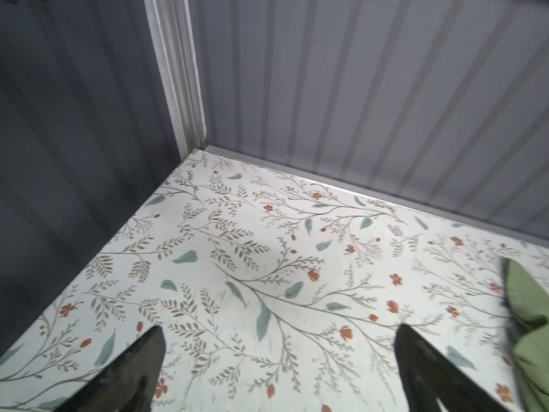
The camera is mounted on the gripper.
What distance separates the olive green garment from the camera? 26.9 centimetres.
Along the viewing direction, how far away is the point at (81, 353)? 23.6 centimetres.
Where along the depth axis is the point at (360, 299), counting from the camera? 29.7 centimetres.
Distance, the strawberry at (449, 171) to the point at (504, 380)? Not in this picture.
